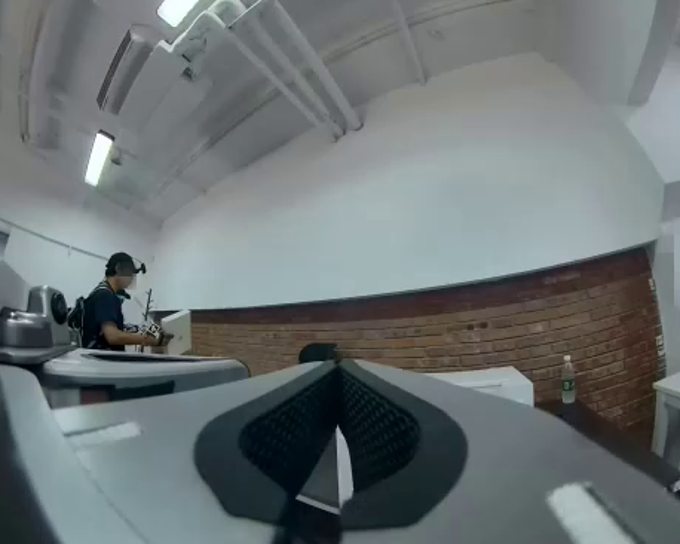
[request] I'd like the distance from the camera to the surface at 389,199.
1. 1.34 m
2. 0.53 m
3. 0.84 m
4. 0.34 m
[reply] 1
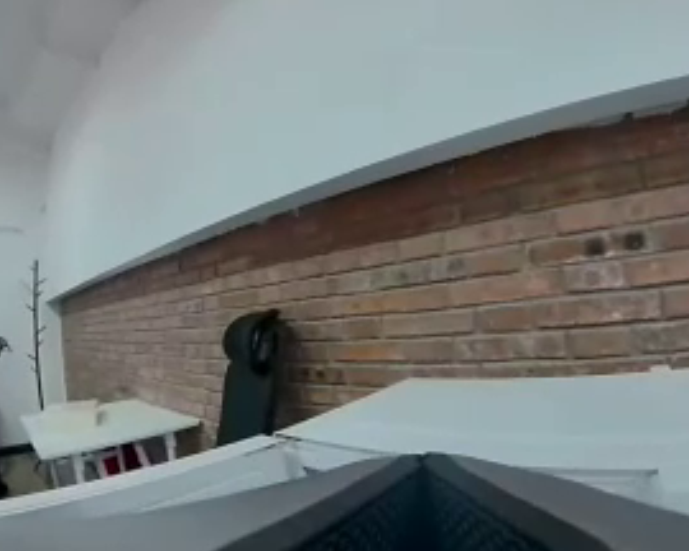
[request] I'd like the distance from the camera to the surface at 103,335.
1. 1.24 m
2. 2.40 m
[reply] 2
